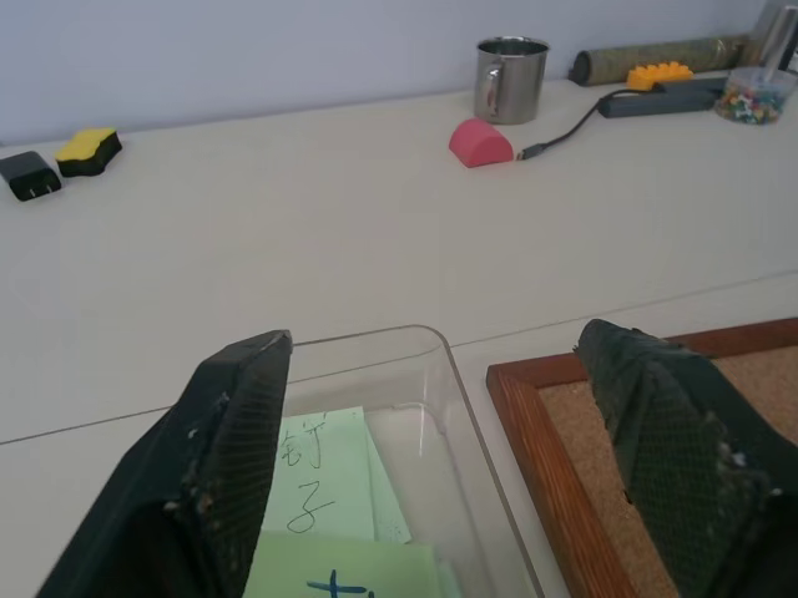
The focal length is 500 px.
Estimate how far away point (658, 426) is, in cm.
7.5
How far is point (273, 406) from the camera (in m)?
0.09
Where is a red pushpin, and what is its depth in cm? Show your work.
Pixel: (478, 143)
Edges: (463, 164), (497, 130)
Size in the image = √((497 − 463)² + (164 − 130)²) = 48 px
True size ≈ 4.5 cm
Depth = focal length × true size ÷ size in the image = 500 × 4.5 ÷ 48 = 46.9 cm
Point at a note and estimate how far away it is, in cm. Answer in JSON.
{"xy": [319, 495], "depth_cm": 20.8}
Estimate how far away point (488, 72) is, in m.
0.53
